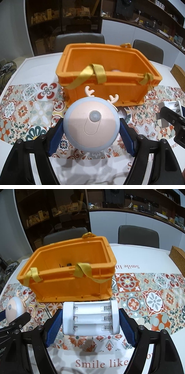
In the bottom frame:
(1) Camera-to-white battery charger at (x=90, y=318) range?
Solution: The white battery charger at (x=90, y=318) sits about 106mm away.
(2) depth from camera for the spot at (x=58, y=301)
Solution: Looks like 285mm.
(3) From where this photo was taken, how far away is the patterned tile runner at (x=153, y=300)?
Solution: It's roughly 267mm from the lens.
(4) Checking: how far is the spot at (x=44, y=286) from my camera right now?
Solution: Approximately 233mm.
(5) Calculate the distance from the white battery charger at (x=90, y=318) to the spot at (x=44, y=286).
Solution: Approximately 192mm.
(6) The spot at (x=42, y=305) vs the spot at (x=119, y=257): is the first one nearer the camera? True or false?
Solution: True.
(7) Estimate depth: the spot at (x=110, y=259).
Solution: The spot at (x=110, y=259) sits about 198mm away.
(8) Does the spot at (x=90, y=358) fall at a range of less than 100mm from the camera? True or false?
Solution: False.
